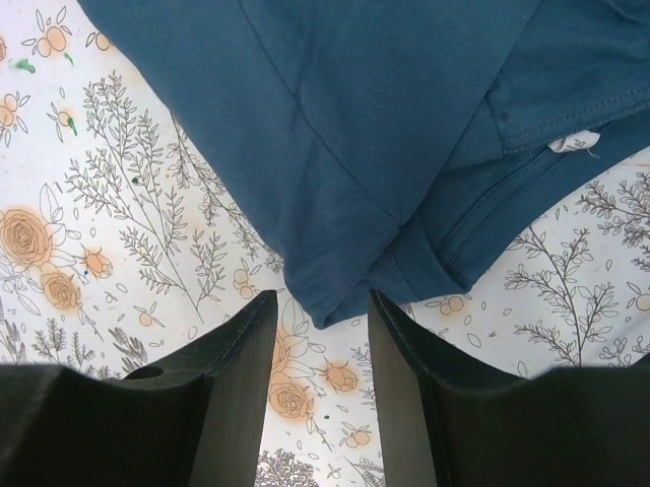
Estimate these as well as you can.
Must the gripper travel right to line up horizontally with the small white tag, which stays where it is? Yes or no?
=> Yes.
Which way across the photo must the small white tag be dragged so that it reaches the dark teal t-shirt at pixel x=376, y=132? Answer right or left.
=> left
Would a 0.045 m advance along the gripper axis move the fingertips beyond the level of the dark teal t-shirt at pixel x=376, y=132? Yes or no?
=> No.
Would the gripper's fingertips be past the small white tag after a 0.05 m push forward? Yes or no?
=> No.
